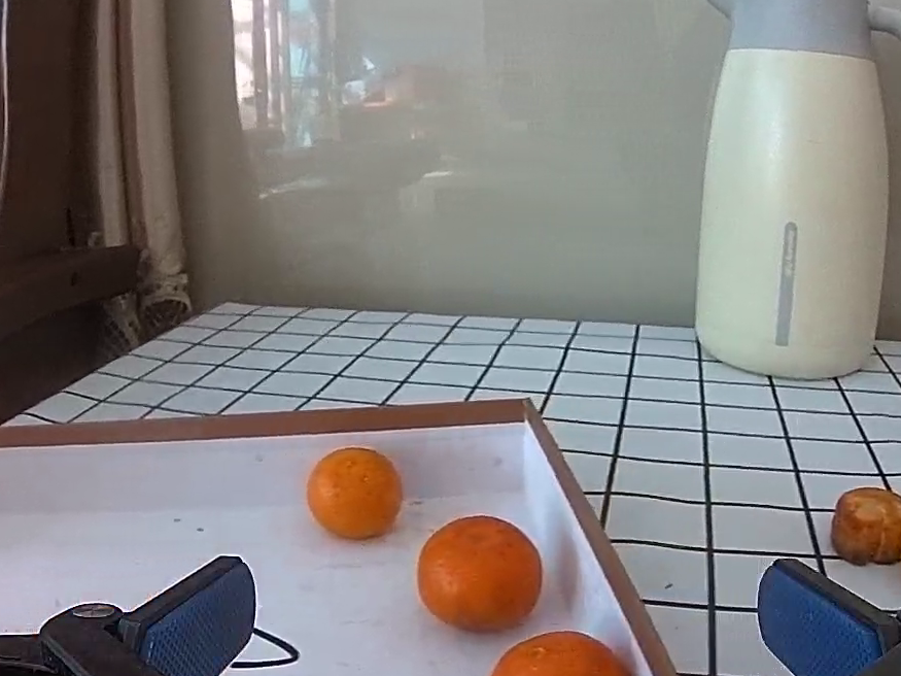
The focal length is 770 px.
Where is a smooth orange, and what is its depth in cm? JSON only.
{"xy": [478, 567], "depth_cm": 24.4}
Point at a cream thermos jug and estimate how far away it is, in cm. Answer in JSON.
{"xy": [793, 236], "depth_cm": 45.2}
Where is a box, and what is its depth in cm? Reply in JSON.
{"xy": [14, 525], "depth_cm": 30.2}
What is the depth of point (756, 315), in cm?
48.1
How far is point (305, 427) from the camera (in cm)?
32.5
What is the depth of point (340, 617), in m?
0.26
